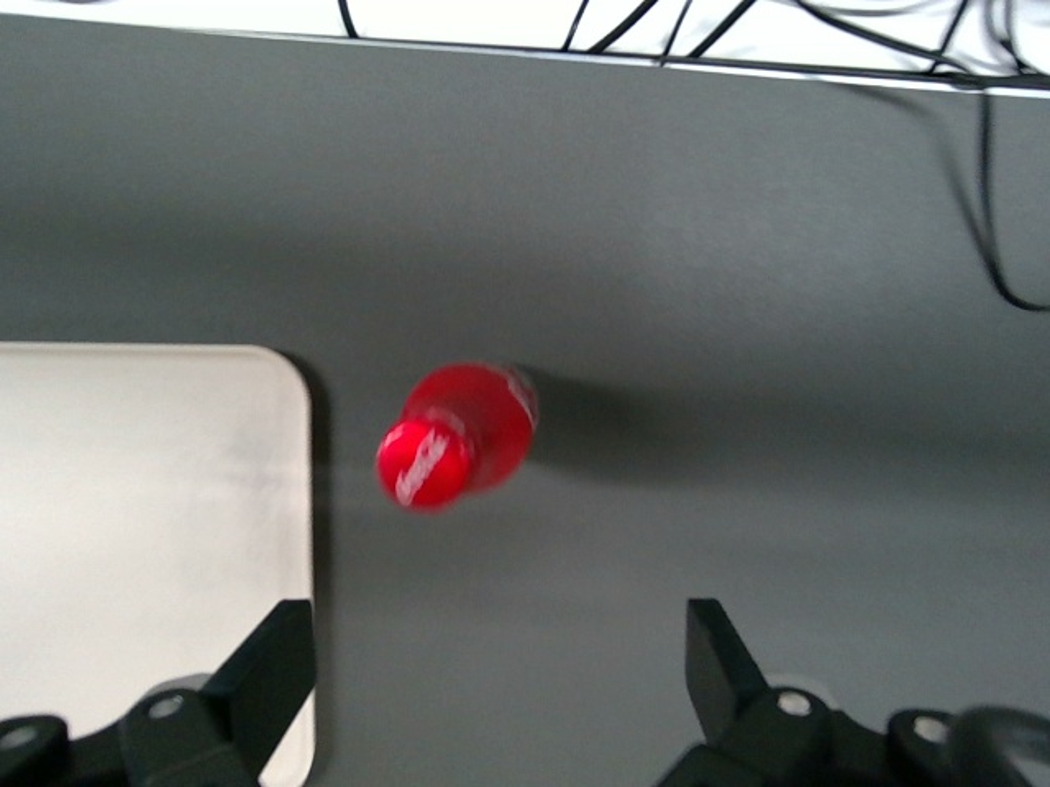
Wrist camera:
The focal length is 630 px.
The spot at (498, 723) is 0.0 centimetres above the table.
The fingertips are 19.2 centimetres off the table.
